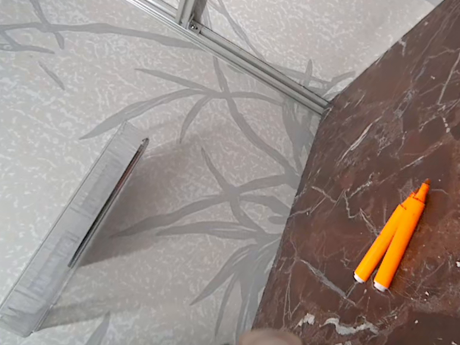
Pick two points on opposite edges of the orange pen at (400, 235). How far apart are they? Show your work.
Physical span: about 11.4 cm
Edges: (378, 290), (421, 185)
Apparent span = sqrt((421 - 378)^2 + (290 - 185)^2) = 113 px
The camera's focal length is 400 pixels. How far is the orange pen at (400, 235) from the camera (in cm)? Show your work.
Depth = focal length * physical span / apparent span = 400 * 11.4 / 113 = 40.4 cm
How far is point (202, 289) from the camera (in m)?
0.795
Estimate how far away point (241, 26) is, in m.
0.915
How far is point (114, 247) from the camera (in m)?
0.765
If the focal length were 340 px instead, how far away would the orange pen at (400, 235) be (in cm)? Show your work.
Depth = focal length * physical span / apparent span = 340 * 11.4 / 113 = 34.3 cm
